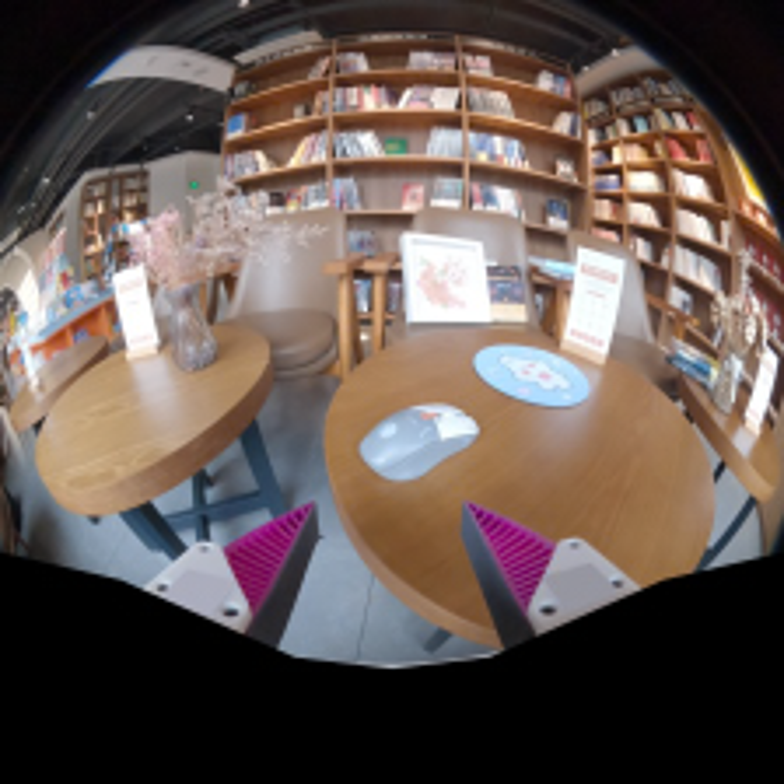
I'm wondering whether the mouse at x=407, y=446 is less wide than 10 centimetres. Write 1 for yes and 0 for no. 1
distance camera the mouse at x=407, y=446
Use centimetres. 27.8
